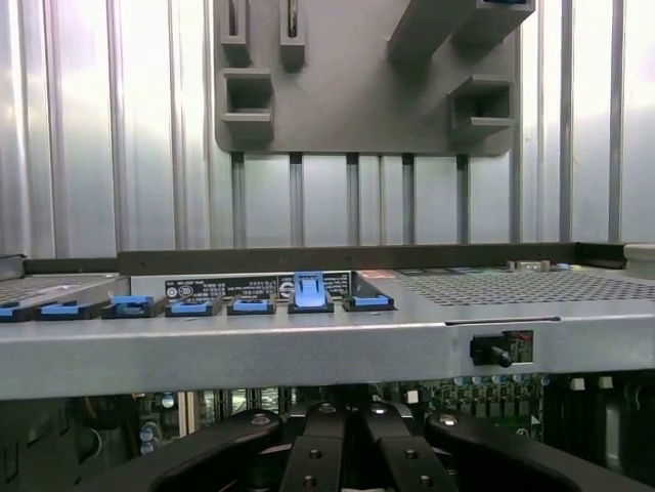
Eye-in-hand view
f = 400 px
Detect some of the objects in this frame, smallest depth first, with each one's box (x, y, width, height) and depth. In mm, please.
silver metal server chassis: [0, 280, 655, 120]; 117 mm
blue plastic latch: [40, 302, 42, 14]; 129 mm
blue plastic latch: [171, 302, 40, 13]; 132 mm
blue plastic latch: [112, 295, 42, 20]; 133 mm
blue plastic latch: [232, 299, 37, 13]; 135 mm
blue plastic latch: [352, 295, 38, 11]; 138 mm
blue plastic latch: [294, 272, 32, 36]; 150 mm
green circuit board: [136, 393, 44, 61]; 258 mm
green circuit board: [419, 375, 129, 66]; 278 mm
gray plastic tool holder: [215, 0, 320, 156]; 280 mm

